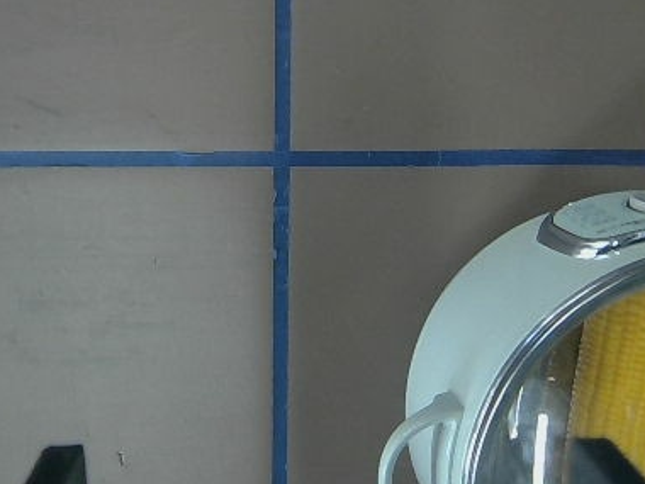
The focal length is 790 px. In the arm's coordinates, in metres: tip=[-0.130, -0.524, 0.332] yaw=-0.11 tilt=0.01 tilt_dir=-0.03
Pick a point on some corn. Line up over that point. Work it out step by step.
Corn: at (633, 340)
Where the gripper would land: (273, 214)
Offset right in the picture ≈ 0.184 m
Offset up in the picture ≈ -0.053 m
Picture right, in the arm's axes = (cos(yaw), sin(yaw)) = (cos(-0.11), sin(-0.11)) = (0.994, -0.110)
Picture up, in the arm's axes = (-sin(yaw), cos(yaw)) = (0.110, 0.994)
Move = offset right × picture right + offset up × picture up = 0.184 × (0.994, -0.110) + (-0.053) × (0.110, 0.994) = (0.177, -0.073) m
Target = tip + move = (-0.130, -0.524) + (0.177, -0.073) = (0.047, -0.597) m
Length of the move = √(0.177² + (-0.073)²) = 0.191 m
Already lined up (within 0.02 m)? 0.191 ≥ 0.02, so no
